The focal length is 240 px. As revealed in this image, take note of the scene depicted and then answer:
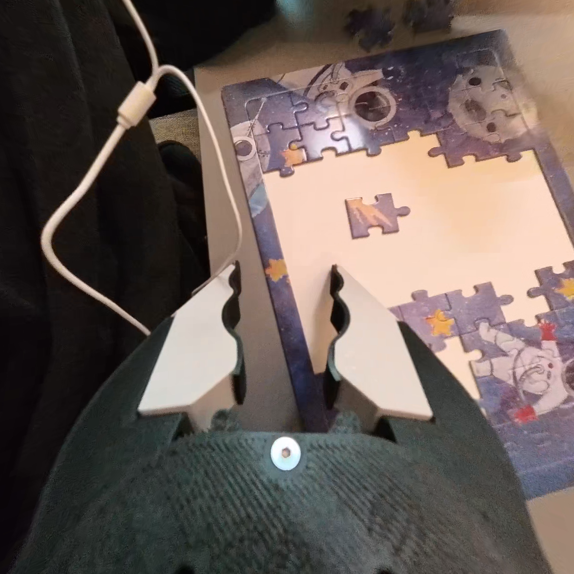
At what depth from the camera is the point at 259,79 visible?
174 millimetres

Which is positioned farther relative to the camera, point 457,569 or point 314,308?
point 314,308

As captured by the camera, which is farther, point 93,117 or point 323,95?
point 323,95

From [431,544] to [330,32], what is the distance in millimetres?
271

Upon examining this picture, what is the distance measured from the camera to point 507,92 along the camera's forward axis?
0.17m

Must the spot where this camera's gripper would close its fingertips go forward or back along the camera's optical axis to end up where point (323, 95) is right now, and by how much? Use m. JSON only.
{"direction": "forward", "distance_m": 0.020}

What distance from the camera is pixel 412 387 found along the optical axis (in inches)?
2.65

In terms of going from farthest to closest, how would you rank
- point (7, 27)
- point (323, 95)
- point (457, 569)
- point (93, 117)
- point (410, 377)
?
point (323, 95) → point (93, 117) → point (7, 27) → point (410, 377) → point (457, 569)

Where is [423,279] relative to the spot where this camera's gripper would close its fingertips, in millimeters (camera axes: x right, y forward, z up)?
(88, 3, -9)

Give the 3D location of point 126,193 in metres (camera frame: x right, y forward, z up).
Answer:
(-0.089, 0.133, 0.052)

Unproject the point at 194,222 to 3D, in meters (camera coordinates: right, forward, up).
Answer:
(-0.063, 0.164, 0.044)

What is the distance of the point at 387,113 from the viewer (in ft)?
0.56

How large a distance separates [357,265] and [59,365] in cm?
16.2

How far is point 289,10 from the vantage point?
7.14 inches

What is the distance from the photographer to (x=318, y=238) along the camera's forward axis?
0.522 ft

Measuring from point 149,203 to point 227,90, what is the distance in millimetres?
103

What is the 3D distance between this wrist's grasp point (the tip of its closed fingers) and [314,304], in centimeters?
3.1

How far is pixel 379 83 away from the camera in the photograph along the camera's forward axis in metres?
0.17

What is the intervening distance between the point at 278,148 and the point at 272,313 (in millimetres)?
114

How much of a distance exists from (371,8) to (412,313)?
0.23 metres

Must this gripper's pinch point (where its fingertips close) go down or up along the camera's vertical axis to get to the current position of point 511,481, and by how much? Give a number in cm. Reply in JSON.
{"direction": "down", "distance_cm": 5.4}

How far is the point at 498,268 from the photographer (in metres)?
0.16

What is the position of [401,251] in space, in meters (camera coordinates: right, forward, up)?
(0.075, 0.158, 0.023)

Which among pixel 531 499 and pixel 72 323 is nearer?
pixel 72 323

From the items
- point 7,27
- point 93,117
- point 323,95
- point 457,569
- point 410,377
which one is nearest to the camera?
point 457,569

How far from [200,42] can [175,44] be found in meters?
0.02

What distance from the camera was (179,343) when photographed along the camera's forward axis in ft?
0.26
